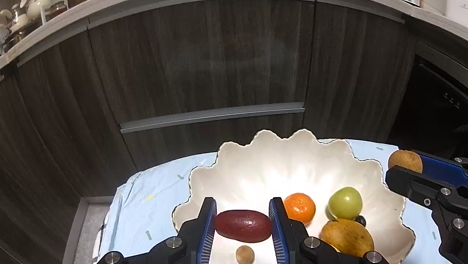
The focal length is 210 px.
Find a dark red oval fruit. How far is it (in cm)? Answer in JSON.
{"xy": [244, 226], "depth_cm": 10.6}
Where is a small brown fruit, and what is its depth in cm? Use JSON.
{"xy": [245, 255], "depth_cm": 21.8}
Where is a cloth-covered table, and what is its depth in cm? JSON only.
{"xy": [136, 208], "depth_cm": 28.5}
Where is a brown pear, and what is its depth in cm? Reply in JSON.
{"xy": [347, 237], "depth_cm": 20.8}
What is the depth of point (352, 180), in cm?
27.8
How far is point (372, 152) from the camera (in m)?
0.358
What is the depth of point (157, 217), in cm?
27.8
